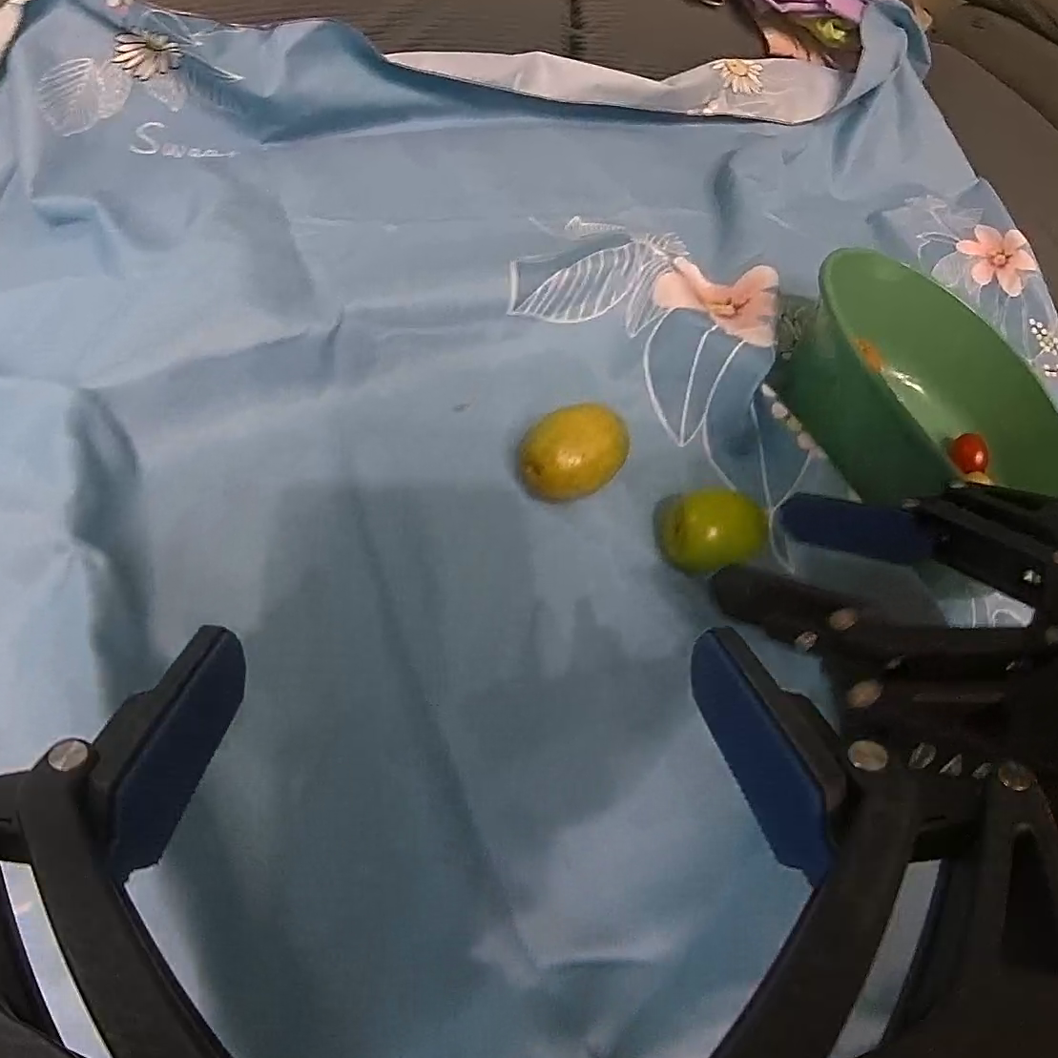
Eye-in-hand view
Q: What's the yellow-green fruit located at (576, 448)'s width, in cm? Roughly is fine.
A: 4 cm.
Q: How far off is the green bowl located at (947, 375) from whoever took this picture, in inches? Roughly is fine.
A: 11 in.
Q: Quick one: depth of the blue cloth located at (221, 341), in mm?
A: 211 mm.
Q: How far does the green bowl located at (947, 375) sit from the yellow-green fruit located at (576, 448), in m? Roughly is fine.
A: 0.29 m.
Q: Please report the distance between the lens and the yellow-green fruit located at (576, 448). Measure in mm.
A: 210 mm.
